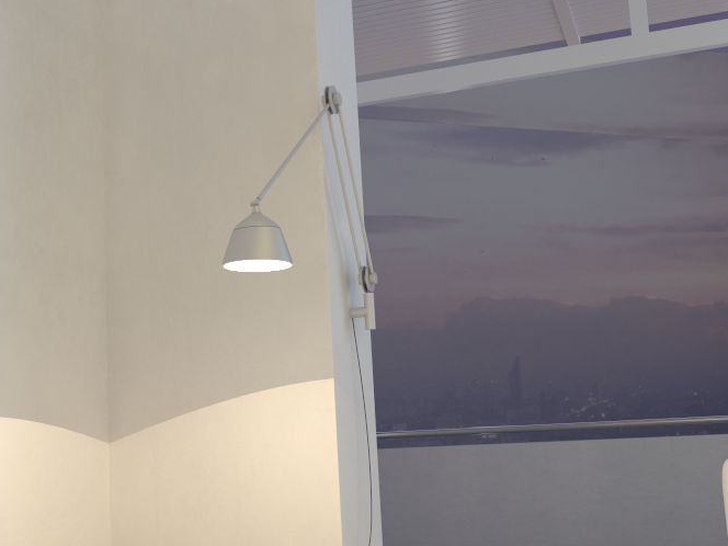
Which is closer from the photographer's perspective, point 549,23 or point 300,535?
point 300,535

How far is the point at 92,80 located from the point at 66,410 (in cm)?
100

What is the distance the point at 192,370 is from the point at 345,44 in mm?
1114

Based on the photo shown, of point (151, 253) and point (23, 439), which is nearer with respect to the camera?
point (23, 439)

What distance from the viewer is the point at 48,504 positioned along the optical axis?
2.53 metres

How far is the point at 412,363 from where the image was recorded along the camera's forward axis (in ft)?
31.8

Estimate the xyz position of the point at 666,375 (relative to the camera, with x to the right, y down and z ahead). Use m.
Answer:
(3.33, 1.13, 10.81)

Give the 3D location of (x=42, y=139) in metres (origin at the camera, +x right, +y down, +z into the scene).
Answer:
(-0.89, -0.37, 2.67)

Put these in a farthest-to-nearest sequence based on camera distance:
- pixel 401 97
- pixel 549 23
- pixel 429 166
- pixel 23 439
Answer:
pixel 429 166
pixel 549 23
pixel 401 97
pixel 23 439

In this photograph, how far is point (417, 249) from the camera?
9.92m

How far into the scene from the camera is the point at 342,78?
297cm

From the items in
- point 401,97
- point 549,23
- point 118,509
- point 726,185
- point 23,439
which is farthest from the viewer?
point 726,185

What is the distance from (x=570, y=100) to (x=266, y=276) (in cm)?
934

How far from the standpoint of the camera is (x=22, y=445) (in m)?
2.46

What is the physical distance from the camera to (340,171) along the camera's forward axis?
8.95 ft

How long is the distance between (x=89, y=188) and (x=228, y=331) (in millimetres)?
610

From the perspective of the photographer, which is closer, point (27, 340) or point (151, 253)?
point (27, 340)

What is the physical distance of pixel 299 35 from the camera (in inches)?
110

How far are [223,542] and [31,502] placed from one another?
1.74 ft

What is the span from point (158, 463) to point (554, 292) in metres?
8.12

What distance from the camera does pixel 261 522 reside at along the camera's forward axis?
8.67ft

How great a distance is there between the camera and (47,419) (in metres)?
2.56

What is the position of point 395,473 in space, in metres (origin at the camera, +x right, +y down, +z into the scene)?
(0.20, 1.30, 6.33)
